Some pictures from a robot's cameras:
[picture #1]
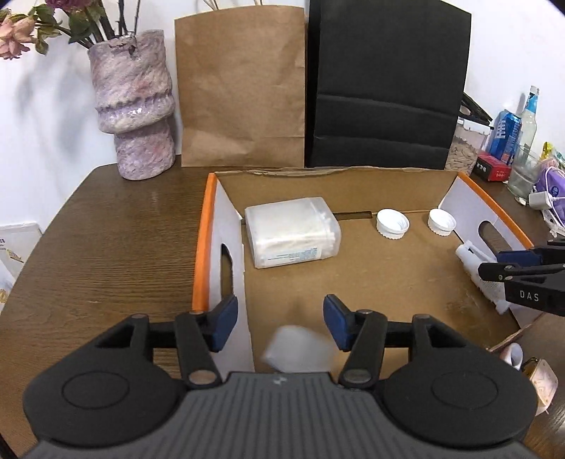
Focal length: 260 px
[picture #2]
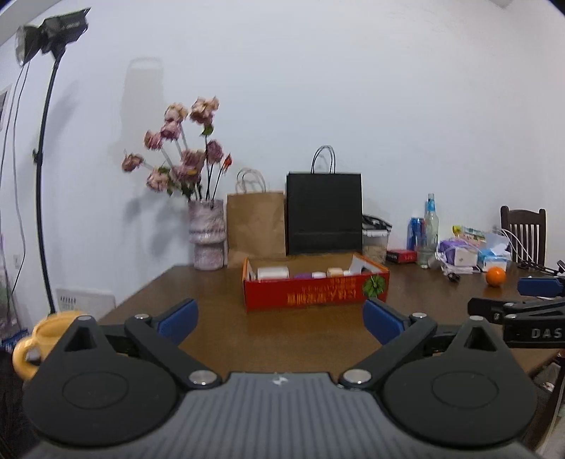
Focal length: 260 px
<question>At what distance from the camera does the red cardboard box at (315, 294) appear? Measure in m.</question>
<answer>0.553 m</answer>
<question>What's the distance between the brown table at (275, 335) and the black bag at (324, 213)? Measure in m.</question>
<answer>0.530 m</answer>
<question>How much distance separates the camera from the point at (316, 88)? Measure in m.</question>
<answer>0.931 m</answer>
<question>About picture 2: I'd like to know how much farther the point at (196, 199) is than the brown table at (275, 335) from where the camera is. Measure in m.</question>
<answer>0.429 m</answer>
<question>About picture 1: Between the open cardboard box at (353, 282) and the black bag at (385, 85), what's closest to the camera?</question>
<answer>the open cardboard box</answer>
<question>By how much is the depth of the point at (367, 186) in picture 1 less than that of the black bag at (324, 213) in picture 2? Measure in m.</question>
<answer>0.577 m</answer>
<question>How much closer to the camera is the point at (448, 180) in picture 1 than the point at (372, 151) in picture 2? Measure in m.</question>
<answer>0.653 m</answer>
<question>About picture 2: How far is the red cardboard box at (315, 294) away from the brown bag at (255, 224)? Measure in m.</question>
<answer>0.440 m</answer>
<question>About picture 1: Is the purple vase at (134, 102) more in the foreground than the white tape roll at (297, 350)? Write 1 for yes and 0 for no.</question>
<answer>0</answer>
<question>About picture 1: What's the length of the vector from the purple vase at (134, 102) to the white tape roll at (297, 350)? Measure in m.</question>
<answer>0.376 m</answer>
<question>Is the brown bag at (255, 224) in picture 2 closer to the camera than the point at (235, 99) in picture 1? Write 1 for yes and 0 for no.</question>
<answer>0</answer>
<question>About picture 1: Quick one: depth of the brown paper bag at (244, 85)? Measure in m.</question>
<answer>0.351 m</answer>
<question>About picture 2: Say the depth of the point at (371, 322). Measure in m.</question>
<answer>0.124 m</answer>
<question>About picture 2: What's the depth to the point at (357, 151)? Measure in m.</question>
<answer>0.966 m</answer>
